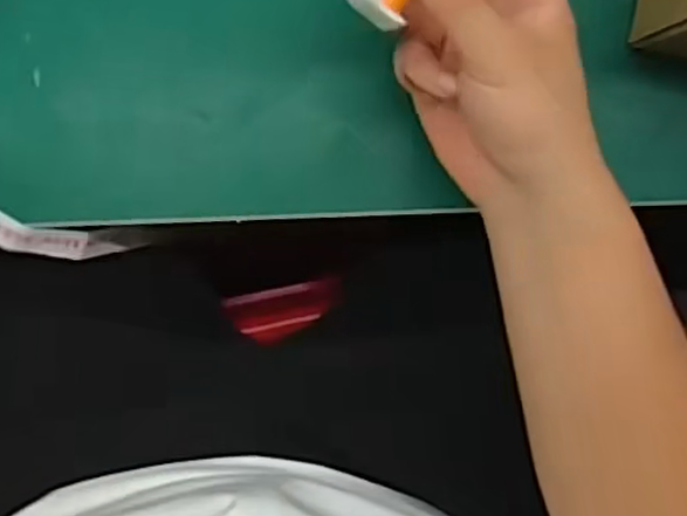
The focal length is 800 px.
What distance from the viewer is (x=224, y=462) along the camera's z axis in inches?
19.37

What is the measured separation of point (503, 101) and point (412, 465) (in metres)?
0.40

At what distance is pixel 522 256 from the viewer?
0.40m

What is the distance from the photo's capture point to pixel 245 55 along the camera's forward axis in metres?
0.44

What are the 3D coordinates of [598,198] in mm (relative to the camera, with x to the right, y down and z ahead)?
(110, -29, 380)

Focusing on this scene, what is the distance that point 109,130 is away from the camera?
44.7 centimetres

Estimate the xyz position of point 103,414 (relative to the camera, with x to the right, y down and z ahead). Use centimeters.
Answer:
(-21.4, 13.6, 71.1)

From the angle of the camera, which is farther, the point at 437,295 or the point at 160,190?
the point at 437,295

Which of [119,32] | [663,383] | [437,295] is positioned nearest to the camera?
[663,383]

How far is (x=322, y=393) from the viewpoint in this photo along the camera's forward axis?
2.360 feet

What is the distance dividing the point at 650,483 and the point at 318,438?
35.1cm

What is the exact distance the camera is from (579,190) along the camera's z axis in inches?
14.82

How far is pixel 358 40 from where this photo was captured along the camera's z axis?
437 millimetres

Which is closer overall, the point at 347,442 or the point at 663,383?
the point at 663,383

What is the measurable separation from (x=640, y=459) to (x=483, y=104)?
0.17m

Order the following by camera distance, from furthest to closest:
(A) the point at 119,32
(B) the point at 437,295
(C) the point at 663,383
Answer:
1. (B) the point at 437,295
2. (A) the point at 119,32
3. (C) the point at 663,383

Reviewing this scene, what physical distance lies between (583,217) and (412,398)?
34.6cm

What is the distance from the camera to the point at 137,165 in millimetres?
452

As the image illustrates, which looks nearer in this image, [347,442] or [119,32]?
[119,32]

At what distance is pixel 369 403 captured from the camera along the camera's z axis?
708mm

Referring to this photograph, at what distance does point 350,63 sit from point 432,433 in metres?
0.35

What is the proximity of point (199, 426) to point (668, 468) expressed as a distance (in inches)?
16.75

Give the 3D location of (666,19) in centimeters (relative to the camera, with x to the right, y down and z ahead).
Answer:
(16.1, -12.3, 42.4)
